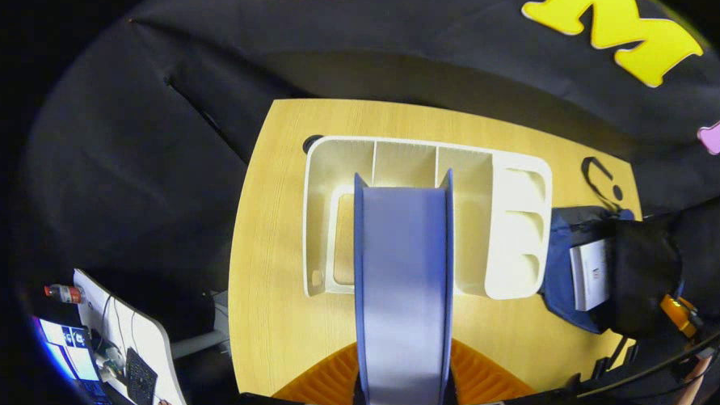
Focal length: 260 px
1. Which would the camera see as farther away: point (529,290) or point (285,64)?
Point (285,64).
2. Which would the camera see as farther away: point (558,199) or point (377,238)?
Point (558,199).
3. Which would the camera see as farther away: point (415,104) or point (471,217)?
Point (415,104).
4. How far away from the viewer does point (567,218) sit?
43.5 cm.
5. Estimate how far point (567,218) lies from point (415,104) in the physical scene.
46.0 cm.
